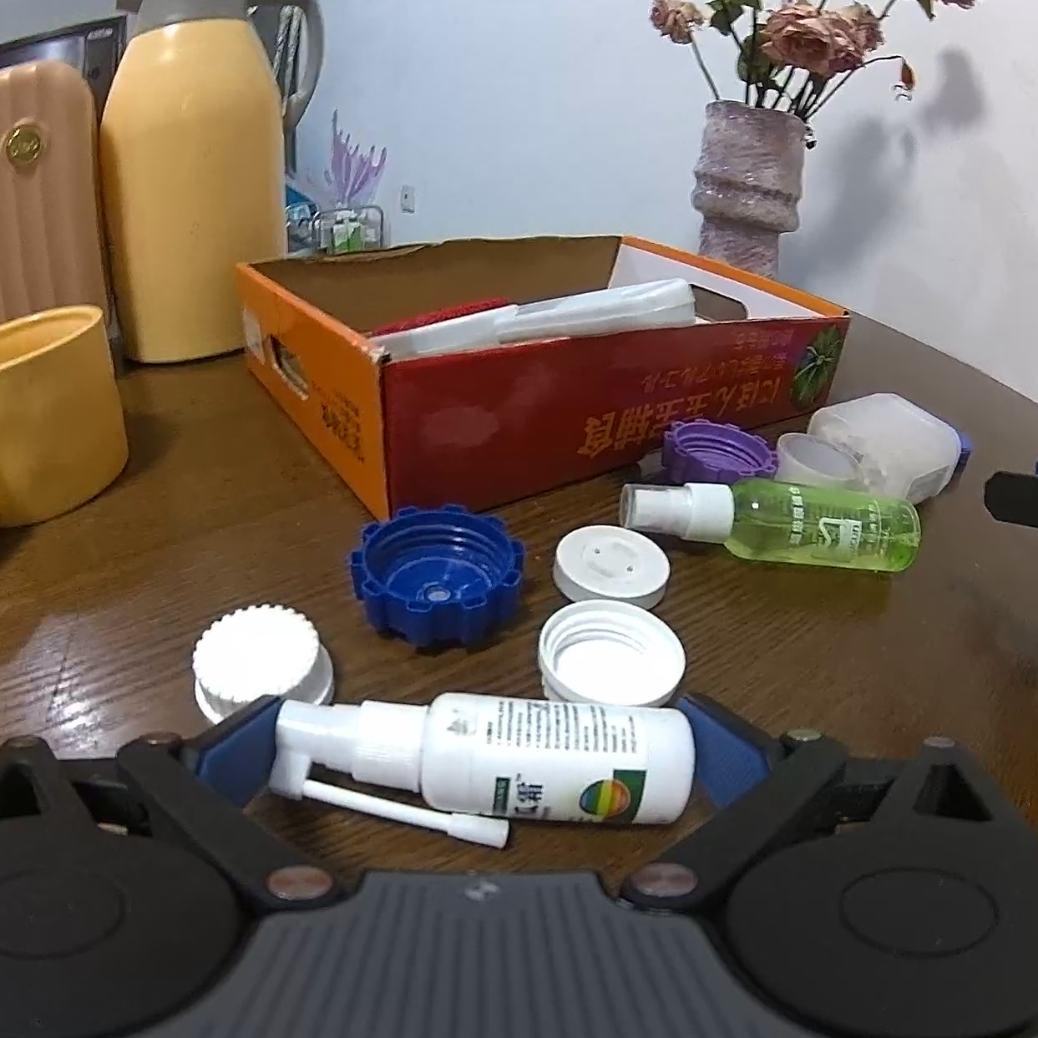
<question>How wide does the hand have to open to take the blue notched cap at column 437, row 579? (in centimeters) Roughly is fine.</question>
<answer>Around 5 cm, I'd say.</answer>
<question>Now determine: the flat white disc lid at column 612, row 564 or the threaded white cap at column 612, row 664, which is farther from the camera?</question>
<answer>the flat white disc lid</answer>
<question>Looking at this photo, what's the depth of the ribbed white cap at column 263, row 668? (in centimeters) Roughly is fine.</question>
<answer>The ribbed white cap at column 263, row 668 sits about 16 cm away.</answer>
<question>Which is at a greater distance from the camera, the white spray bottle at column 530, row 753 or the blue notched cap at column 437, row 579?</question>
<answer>The blue notched cap, by depth.</answer>
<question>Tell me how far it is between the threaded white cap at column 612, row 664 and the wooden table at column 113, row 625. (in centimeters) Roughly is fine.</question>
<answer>It's about 17 cm.</answer>
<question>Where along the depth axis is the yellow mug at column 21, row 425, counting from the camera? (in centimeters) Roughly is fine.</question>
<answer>The depth is 21 cm.</answer>
